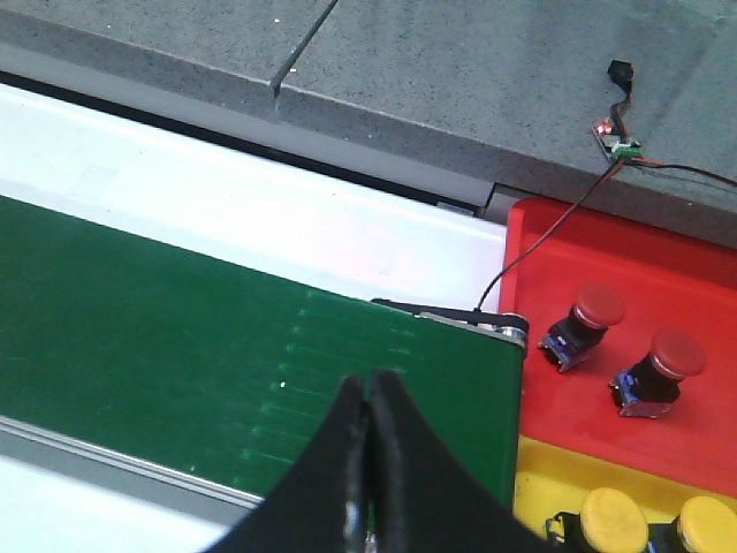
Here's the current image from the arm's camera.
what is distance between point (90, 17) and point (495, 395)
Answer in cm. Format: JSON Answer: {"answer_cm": 50.0}
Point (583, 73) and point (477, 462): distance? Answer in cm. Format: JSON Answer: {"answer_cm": 45.1}
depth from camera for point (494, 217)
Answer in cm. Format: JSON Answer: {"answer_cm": 58.0}
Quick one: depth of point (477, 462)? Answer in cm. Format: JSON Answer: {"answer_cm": 33.8}
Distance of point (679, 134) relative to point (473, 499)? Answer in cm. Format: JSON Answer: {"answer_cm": 58.8}
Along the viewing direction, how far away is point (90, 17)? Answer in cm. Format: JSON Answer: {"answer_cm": 54.2}
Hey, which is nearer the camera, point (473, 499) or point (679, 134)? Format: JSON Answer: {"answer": "point (473, 499)"}
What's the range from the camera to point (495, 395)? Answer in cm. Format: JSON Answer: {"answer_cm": 36.8}
